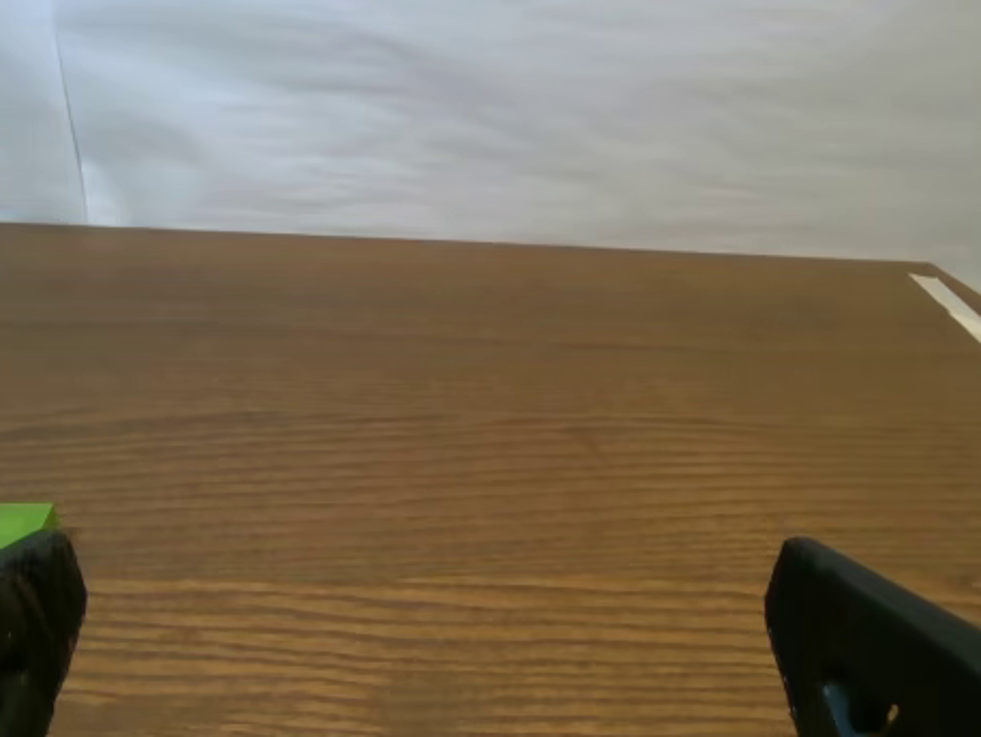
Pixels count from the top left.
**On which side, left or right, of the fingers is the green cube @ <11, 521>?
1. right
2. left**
2

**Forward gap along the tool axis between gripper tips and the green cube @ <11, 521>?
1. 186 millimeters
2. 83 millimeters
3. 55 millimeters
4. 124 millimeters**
4

